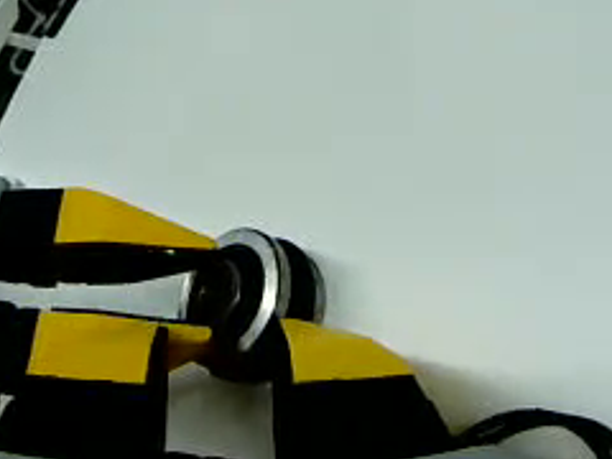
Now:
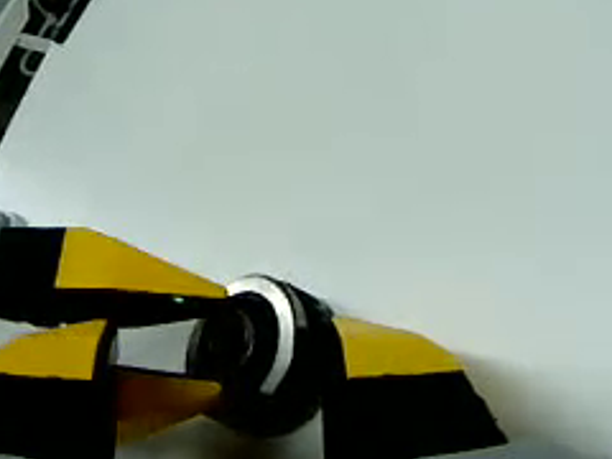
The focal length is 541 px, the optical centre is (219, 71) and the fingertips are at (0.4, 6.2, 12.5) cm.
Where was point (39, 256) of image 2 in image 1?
[39, 215]
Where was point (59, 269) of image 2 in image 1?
[58, 226]
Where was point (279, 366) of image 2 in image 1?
[260, 318]
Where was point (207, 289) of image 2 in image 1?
[198, 241]
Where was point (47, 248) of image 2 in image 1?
[46, 208]
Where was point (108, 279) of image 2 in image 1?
[104, 233]
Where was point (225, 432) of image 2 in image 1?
[216, 380]
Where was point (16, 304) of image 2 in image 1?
[18, 263]
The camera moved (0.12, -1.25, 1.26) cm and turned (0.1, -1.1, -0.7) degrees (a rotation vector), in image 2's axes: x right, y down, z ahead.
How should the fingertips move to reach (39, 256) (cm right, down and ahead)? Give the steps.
Match in image 1: (39, 215)
Lens distortion: too large to triangulate
Estimated depth ~ 14.0 cm
Right of the camera ~ -5.1 cm
Down from the camera ~ 5.2 cm
From the fingertips = (right, down, depth) - fingertips = (-5.1, 5.2, 14.0) - (0.4, 6.2, 12.5) = (-5.5, -1.0, 1.5) cm
Between the fingers? no
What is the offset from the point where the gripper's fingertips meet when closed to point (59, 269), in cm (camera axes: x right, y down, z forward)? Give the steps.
Match in image 1: (58, 226)
Lens distortion: too large to triangulate
Estimated depth ~ 13.6 cm
Right of the camera ~ -4.3 cm
Down from the camera ~ 5.4 cm
From the fingertips = (right, down, depth) - fingertips = (-4.3, 5.4, 13.6) - (0.4, 6.2, 12.5) = (-4.7, -0.8, 1.1) cm
Between the fingers? maybe
